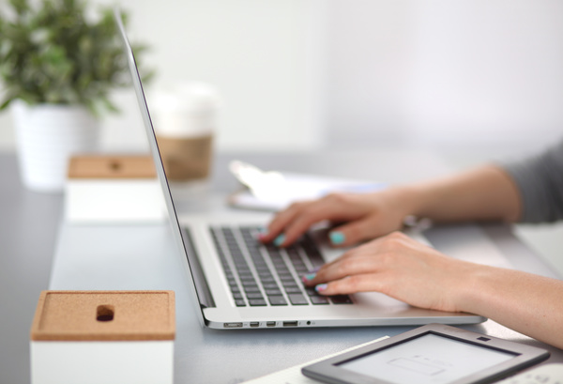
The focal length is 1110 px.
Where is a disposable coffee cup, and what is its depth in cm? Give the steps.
Position in the image: (186, 130)
Endpoints: (186, 83), (186, 180)
Apparent size = 180 - 83 = 97 px
True size ~ 10.5 cm
Distance from the camera = focal length * true size / apparent size = 1110 * 10.5 / 97 = 120.2 cm
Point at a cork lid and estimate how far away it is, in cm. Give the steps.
Position in the image: (104, 315)
Endpoints: (35, 317), (174, 314)
Apparent size = sqrt((174 - 35)**2 + (317 - 314)**2) = 139 px
True size ~ 9.9 cm
Distance from the camera = focal length * true size / apparent size = 1110 * 9.9 / 139 = 79.1 cm
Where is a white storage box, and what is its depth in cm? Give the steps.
Position in the image: (114, 191)
Endpoints: (66, 187), (161, 193)
Apparent size = sqrt((161 - 66)**2 + (193 - 187)**2) = 95 px
True size ~ 9.6 cm
Distance from the camera = focal length * true size / apparent size = 1110 * 9.6 / 95 = 112.2 cm
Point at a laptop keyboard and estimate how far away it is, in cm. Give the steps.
Position in the image: (269, 269)
Endpoints: (215, 243), (350, 303)
Apparent size = sqrt((350 - 215)**2 + (303 - 243)**2) = 148 px
True size ~ 13.0 cm
Distance from the camera = focal length * true size / apparent size = 1110 * 13.0 / 148 = 97.5 cm
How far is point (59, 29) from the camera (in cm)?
117.6
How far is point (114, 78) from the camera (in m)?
1.203
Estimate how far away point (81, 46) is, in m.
1.172
